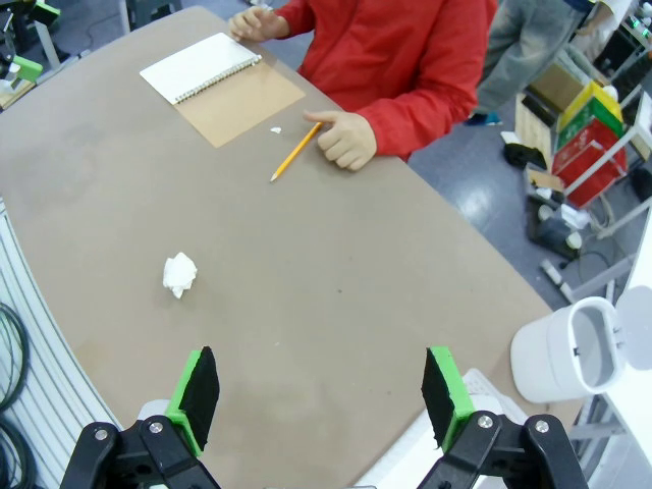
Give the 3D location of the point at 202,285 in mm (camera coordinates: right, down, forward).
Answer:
(-167, 43, 477)

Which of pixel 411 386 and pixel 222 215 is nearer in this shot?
pixel 411 386

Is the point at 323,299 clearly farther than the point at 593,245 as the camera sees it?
No

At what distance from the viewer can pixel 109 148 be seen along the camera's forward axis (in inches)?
21.13

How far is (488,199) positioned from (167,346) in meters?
1.780

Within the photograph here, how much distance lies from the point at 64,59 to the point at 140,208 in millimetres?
2136

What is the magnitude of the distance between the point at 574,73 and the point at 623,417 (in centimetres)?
261.1

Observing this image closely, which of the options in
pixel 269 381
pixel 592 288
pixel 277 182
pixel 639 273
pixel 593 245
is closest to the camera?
pixel 269 381

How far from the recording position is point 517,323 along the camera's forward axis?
53.6cm

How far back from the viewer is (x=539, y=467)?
0.074m

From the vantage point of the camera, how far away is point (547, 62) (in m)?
1.476

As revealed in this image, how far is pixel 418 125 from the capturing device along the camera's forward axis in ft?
2.033

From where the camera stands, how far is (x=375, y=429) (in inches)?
17.30

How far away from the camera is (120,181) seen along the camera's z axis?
0.516 m

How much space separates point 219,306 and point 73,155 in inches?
15.16

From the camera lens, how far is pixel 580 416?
4.754 ft

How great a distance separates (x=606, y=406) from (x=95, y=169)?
225.1 centimetres

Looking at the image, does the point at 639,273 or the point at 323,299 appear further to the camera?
the point at 639,273

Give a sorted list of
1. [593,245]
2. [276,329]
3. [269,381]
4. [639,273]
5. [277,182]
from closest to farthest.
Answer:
[269,381], [276,329], [277,182], [639,273], [593,245]

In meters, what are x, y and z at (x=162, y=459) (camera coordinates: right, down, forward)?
(-0.041, 0.052, 0.077)

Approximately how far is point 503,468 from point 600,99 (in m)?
2.874

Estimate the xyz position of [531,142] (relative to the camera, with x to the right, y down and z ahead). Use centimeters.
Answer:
(134.7, -73.5, 210.3)

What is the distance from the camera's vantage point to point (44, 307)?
54.0cm
